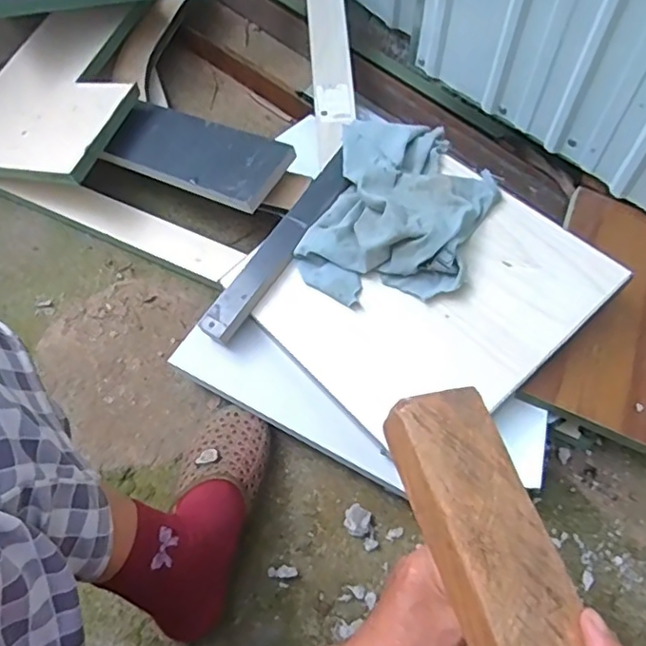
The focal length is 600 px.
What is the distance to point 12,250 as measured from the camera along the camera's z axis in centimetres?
76.4

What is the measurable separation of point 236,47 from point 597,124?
1.851 feet

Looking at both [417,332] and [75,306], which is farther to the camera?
[75,306]

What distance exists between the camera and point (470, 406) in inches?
13.30

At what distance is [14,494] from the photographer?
330mm

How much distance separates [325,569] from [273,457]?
0.395 feet

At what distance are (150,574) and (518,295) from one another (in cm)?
41.1

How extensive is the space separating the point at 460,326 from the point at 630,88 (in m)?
0.292

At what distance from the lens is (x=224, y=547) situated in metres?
0.511

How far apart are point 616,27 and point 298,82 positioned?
0.472 metres

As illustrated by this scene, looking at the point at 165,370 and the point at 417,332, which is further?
the point at 165,370

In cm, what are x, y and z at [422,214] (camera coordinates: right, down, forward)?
(10.0, -10.9, 60.4)

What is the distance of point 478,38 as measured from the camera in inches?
27.51

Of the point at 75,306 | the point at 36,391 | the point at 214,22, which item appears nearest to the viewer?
the point at 36,391

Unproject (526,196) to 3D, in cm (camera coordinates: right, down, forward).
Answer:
(26.7, -16.6, 79.2)

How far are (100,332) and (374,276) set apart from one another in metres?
0.329

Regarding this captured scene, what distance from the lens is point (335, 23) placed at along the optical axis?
0.830m

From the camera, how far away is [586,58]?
2.027 feet

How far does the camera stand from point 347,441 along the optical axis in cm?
57.3

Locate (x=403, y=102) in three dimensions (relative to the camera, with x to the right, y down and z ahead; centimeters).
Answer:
(11.1, -30.3, 83.1)

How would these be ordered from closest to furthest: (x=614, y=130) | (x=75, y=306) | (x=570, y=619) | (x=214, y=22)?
(x=570, y=619)
(x=614, y=130)
(x=75, y=306)
(x=214, y=22)

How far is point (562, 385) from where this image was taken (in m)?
0.562
